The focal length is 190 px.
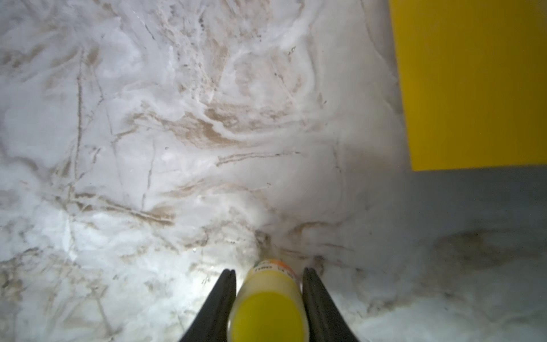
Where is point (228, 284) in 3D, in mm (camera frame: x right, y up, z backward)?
(-18, -46, -82)

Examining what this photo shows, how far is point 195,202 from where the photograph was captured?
12.6 cm

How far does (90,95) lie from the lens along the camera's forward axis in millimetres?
140

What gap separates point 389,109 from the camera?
113mm

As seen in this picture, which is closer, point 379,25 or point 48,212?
point 379,25

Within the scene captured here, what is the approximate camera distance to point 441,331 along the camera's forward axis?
0.342 feet

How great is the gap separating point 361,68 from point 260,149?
7.7 cm

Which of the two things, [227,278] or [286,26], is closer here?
[227,278]

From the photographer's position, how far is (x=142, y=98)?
0.442 ft

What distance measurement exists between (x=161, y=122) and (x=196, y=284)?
0.339 ft

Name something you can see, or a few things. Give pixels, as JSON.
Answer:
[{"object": "yellow can", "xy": [268, 308]}]

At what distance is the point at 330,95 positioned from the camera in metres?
0.118

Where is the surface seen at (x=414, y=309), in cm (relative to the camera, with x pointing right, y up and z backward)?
(8.1, -7.3, -10.6)

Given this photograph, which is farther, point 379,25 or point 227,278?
point 379,25

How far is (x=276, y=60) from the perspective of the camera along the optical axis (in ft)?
0.404

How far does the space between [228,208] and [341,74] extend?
104 millimetres

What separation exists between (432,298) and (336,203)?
6.9 centimetres

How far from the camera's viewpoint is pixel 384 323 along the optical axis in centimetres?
10.8
